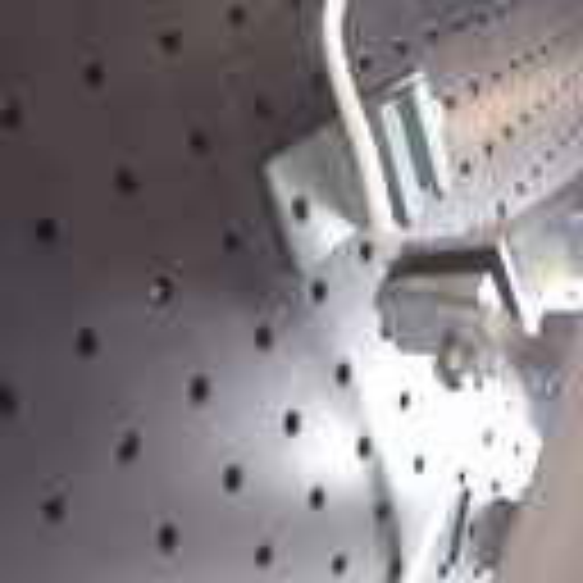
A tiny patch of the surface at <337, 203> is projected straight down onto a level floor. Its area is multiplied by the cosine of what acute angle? 3 deg.
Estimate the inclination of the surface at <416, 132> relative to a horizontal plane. 81 deg.
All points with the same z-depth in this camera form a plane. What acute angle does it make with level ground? 35 deg.
